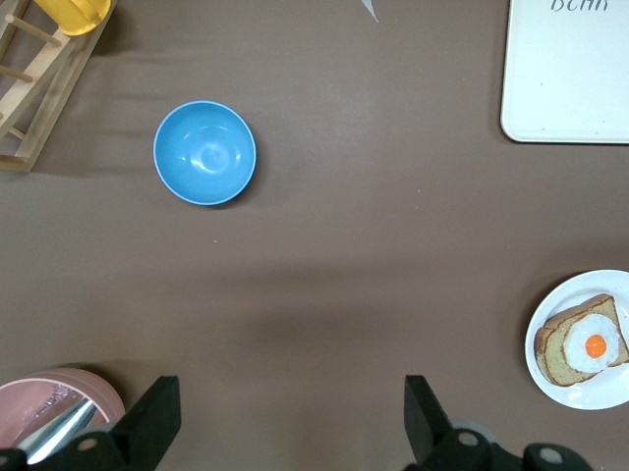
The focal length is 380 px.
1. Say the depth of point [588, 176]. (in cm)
About 55.6 centimetres.
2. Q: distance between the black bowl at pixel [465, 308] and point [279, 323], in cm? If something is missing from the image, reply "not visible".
not visible
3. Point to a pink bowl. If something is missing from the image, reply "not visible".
[37, 404]
